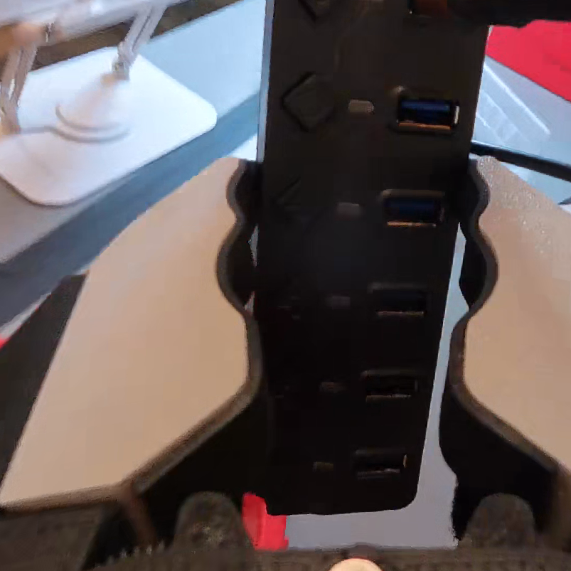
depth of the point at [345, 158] 118 mm
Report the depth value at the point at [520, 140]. 644 mm
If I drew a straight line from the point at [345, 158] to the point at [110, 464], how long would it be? 73 mm
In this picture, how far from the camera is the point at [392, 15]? 104 mm
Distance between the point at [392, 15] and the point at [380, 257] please 52 mm
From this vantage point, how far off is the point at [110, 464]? 71 mm
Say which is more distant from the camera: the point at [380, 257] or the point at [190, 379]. the point at [380, 257]
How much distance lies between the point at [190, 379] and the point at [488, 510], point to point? 39 mm
